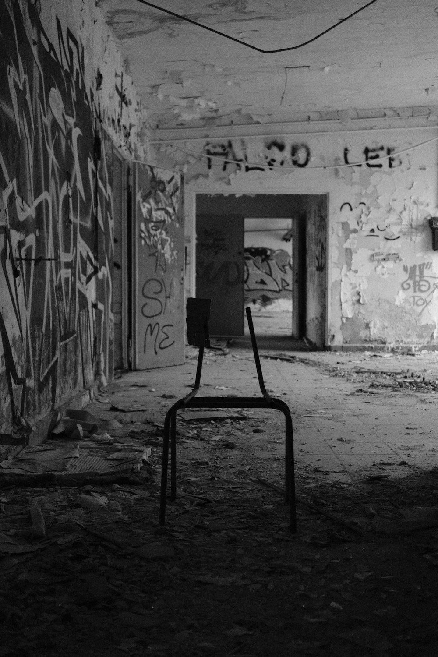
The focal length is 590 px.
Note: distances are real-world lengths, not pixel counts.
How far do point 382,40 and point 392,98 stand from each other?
210 centimetres

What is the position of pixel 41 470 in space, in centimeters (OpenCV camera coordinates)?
(-88, 71, 293)

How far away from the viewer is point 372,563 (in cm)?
196

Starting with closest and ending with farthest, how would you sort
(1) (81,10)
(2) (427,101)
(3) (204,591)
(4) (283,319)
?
(3) (204,591) < (1) (81,10) < (2) (427,101) < (4) (283,319)

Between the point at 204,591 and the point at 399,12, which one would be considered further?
the point at 399,12

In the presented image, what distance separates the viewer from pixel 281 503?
2537 mm

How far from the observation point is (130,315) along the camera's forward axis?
702 cm

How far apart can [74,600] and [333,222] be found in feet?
26.0

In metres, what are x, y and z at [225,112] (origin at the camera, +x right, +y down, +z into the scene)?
(0.09, -3.13, 8.54)

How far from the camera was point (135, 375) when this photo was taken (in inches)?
262

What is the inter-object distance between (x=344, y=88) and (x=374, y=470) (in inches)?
237

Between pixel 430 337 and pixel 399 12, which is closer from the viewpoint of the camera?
pixel 399 12

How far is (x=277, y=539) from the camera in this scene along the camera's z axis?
2.16 metres

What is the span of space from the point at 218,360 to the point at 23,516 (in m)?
5.74

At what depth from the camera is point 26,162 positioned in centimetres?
333

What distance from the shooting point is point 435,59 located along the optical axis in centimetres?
671

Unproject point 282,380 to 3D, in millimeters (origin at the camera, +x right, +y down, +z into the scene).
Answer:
(679, 557, 6262)

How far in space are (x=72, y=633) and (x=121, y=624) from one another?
0.13m

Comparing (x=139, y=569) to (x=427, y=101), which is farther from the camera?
(x=427, y=101)

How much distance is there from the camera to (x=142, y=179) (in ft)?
23.1

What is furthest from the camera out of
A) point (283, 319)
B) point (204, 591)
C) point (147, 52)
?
point (283, 319)

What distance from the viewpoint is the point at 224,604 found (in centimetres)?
170

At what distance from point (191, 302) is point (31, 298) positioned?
1.28 meters
